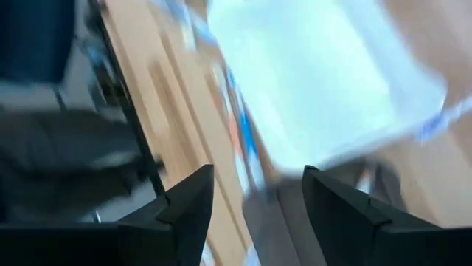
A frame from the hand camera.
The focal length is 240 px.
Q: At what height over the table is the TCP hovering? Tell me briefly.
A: The fingertips are 190 millimetres off the table.
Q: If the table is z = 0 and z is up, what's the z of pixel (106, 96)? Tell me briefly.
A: Relative to the table, the height of pixel (106, 96) is 44 millimetres.
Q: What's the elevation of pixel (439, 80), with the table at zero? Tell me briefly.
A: Measured up from the table, pixel (439, 80) is at 0 millimetres.
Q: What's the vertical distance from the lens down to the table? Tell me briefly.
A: The lens's height over the table is 292 millimetres.
